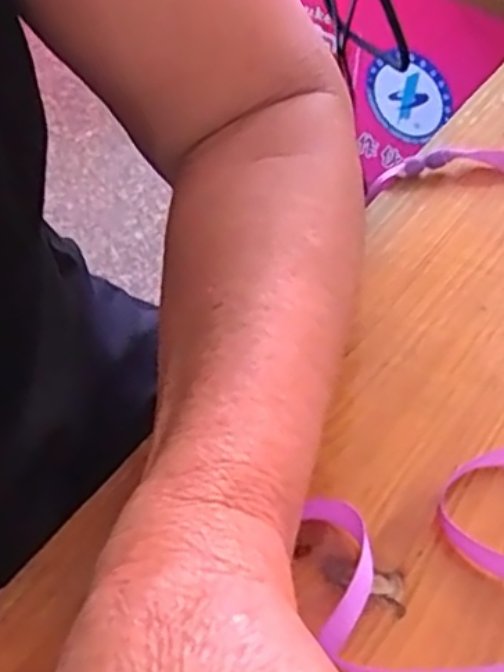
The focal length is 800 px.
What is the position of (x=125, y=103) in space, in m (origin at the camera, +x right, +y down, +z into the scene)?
(-0.046, -0.086, 0.298)

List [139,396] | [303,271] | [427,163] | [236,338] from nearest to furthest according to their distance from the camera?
[236,338]
[303,271]
[427,163]
[139,396]

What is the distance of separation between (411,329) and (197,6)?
13.6cm

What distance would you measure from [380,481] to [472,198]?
0.150 metres

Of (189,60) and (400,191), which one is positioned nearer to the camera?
(189,60)

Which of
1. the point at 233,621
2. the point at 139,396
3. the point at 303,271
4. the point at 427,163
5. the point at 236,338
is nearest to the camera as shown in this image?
the point at 233,621

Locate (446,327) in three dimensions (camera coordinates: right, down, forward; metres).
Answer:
(0.073, -0.004, 0.298)

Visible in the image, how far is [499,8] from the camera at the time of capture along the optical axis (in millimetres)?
571

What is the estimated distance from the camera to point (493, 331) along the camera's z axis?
296 millimetres

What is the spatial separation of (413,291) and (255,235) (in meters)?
0.091

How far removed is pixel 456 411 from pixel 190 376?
11.0cm

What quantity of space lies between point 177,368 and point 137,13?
0.119 metres

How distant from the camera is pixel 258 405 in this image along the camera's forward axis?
0.196 meters

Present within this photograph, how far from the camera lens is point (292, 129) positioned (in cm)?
27.8

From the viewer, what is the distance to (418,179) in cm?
35.8

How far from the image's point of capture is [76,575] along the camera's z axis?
0.246m

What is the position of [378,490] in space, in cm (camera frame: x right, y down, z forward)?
(4.1, 5.0, 25.7)

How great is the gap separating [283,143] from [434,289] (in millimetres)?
86

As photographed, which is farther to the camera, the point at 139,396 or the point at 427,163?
the point at 139,396

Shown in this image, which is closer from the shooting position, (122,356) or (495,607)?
(495,607)

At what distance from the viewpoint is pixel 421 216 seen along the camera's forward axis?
340 millimetres

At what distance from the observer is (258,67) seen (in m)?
0.280

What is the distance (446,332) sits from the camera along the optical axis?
0.972 feet
